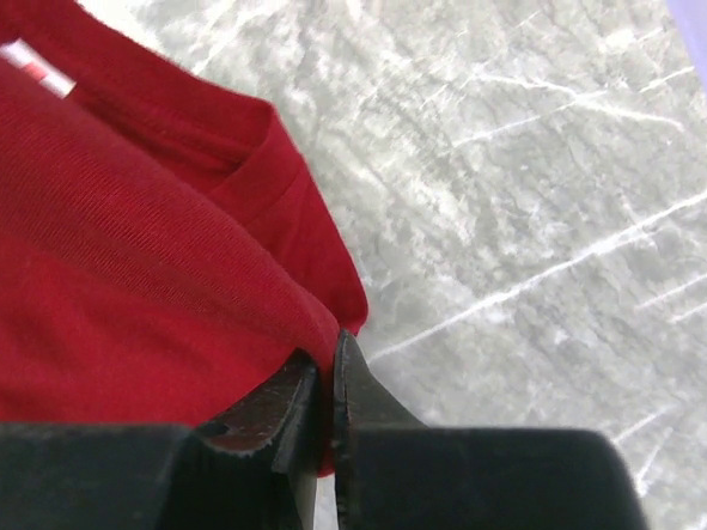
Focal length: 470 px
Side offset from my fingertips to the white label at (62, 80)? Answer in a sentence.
In the left-right direction, the white label at (62, 80) is displaced from the claw by 10.4 cm to the left.

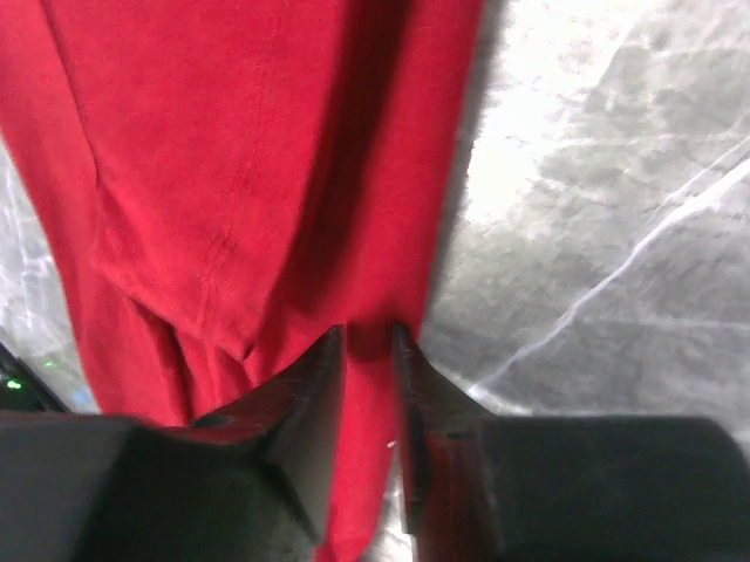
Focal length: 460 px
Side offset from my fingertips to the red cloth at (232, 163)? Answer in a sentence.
In the left-right direction, the red cloth at (232, 163) is displaced from the claw by 4.0 cm to the left.

